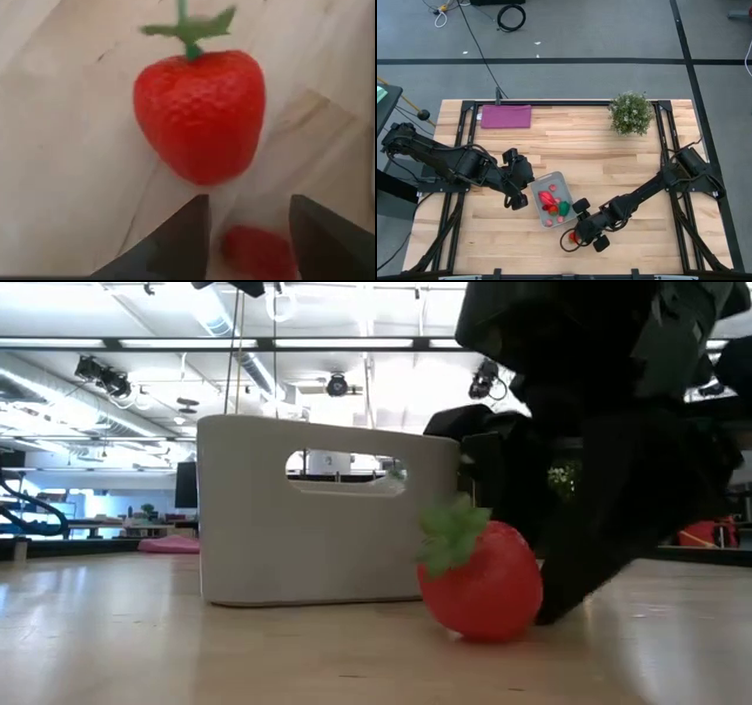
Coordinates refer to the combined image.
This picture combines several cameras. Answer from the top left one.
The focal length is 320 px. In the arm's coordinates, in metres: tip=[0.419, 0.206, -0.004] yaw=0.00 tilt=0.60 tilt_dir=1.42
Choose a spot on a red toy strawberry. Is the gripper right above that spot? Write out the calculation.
Red toy strawberry: pixel (199, 113)
Going straight down, the gripper lands at: (251, 205)
Gap right in the image ≈ -0.020 m
Gap up in the image ≈ 0.021 m
Image right, in the arm's axes = (cos(yaw), sin(yaw)) = (cos(0.00), sin(0.00)) = (1.000, 0.000)
Image up, in the arm's axes = (-sin(yaw), cos(yaw)) = (0.000, 1.000)
Move = gap right × image right + gap up × image up = -0.020 × (1.000, 0.000) + 0.021 × (0.000, 1.000) = (-0.020, 0.021) m
New position = tip + move = (0.419, 0.206) + (-0.020, 0.021) = (0.399, 0.227) m
Distance to move = √((-0.020)² + 0.021²) = 0.029 m
Lined up (within 0.02 m)? 0.029 ≥ 0.02, so no
